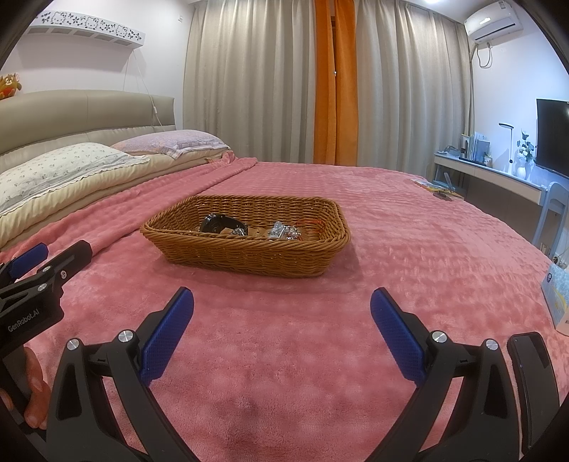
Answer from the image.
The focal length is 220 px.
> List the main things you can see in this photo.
A bed with a pink cover and pillows, a basket holding some items, long curtains, a desk with a lamp and a screen, a chair, and air conditioners.
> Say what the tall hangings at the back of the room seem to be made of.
Fabric
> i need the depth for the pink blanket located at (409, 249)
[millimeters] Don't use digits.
three hundred thirty-two millimetres
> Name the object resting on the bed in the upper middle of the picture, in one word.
Basket
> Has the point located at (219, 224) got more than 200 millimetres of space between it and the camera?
yes
